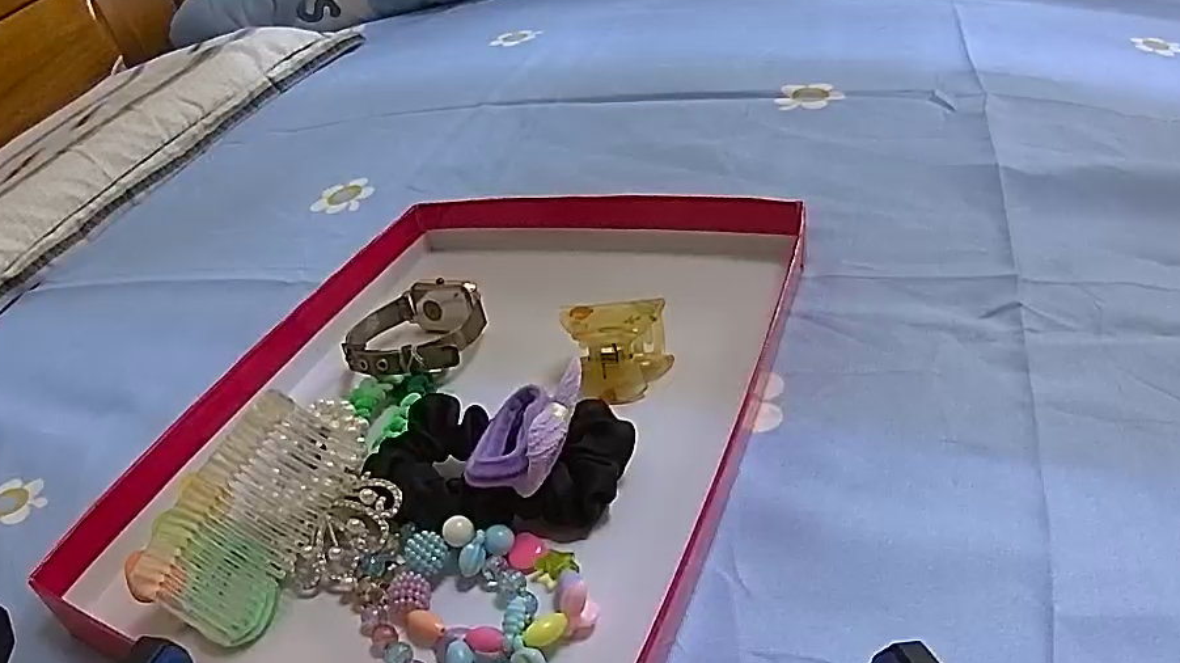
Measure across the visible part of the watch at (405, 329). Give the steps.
Physical size ≈ 6.3 cm
Endpoints: (344, 338), (484, 319)
Apparent size = √((484 - 344)² + (338 - 319)²) = 141 px
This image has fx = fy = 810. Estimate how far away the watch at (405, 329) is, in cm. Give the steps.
Distance from the camera = focal length · physical size / apparent size = 810 · 6.3 / 141 = 36.2 cm
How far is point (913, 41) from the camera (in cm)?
52.3
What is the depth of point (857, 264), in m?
0.333
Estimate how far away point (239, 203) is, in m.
0.571
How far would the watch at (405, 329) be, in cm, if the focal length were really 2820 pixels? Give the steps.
Distance from the camera = focal length · physical size / apparent size = 2820 · 6.3 / 141 = 126.0 cm
